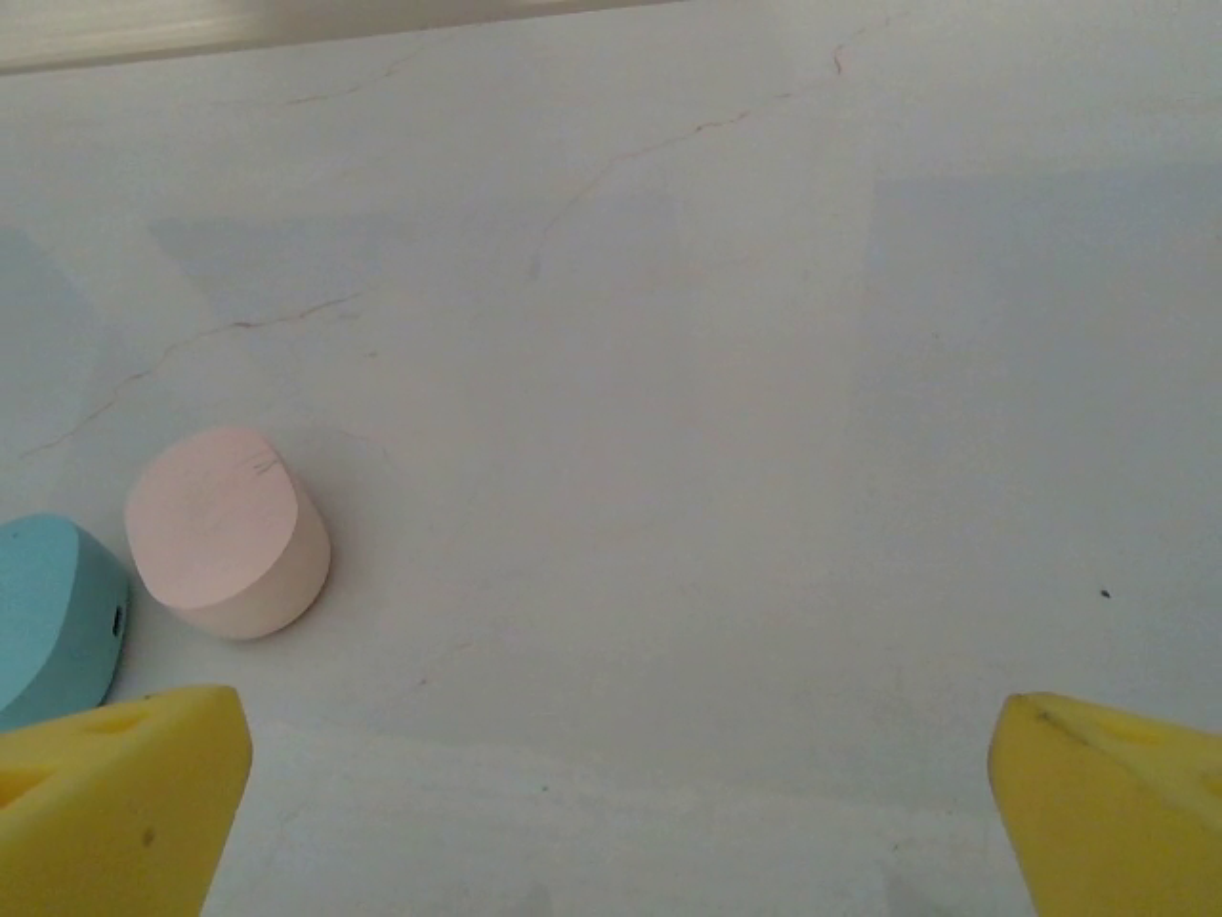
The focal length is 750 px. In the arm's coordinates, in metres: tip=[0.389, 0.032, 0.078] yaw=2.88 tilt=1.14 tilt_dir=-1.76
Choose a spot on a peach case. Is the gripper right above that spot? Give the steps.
Peach case: at (226, 532)
Spot straight below the gripper: (669, 841)
Gap right in the picture ≈ -0.101 m
Gap up in the picture ≈ 0.065 m
Picture right, in the arm's axes = (cos(yaw), sin(yaw)) = (cos(2.88), sin(2.88)) = (-0.966, 0.259)
Picture up, in the arm's axes = (-sin(yaw), cos(yaw)) = (-0.259, -0.966)
Move = gap right × picture right + gap up × picture up = -0.101 × (-0.966, 0.259) + 0.065 × (-0.259, -0.966) = (0.081, -0.089) m
Goal = tip + move = (0.389, 0.032) + (0.081, -0.089) = (0.470, -0.057) m
Length of the move = √(0.081² + (-0.089)²) = 0.120 m
Lined up (within 0.02 m)? 0.120 ≥ 0.02, so no
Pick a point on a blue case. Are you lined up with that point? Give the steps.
Blue case: at (54, 616)
Spot straight below the gripper: (669, 841)
Gap right in the picture ≈ -0.140 m
Gap up in the picture ≈ 0.045 m
Picture right, in the arm's axes = (cos(yaw), sin(yaw)) = (cos(2.88), sin(2.88)) = (-0.966, 0.259)
Picture up, in the arm's axes = (-sin(yaw), cos(yaw)) = (-0.259, -0.966)
Move = gap right × picture right + gap up × picture up = -0.140 × (-0.966, 0.259) + 0.045 × (-0.259, -0.966) = (0.124, -0.080) m
Goal = tip + move = (0.389, 0.032) + (0.124, -0.080) = (0.513, -0.048) m
Length of the move = √(0.124² + (-0.080)²) = 0.148 m
Lined up (within 0.02 m)? 0.148 ≥ 0.02, so no
